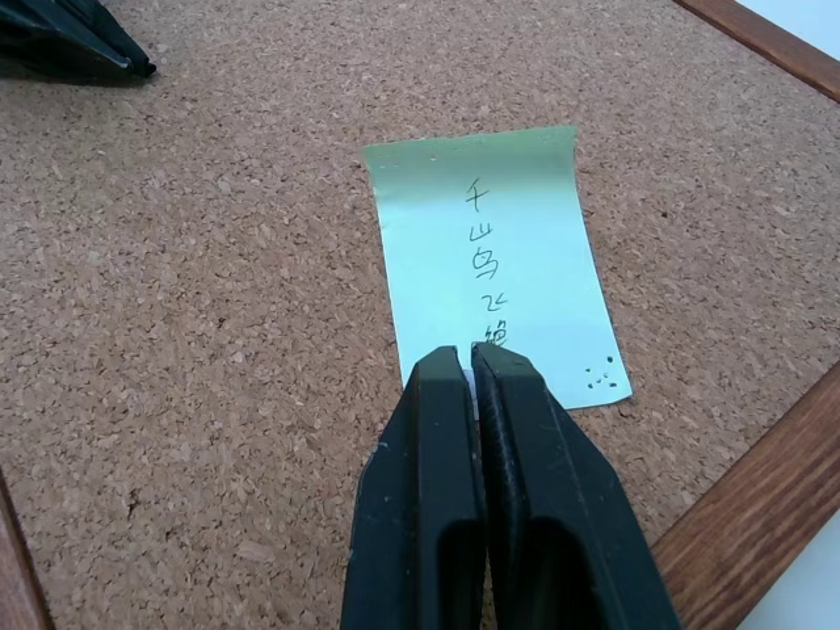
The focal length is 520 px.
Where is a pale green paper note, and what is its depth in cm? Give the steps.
Pixel: (486, 243)
Edges: (390, 291), (591, 257)
Apparent span = √((591 - 390)² + (291 - 257)²) = 204 px
True span ≈ 5.3 cm
Depth = focal length · true span / apparent span = 520 · 5.3 / 204 = 13.5 cm
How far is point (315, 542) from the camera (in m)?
0.10
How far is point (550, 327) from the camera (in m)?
0.12
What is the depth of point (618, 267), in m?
0.13
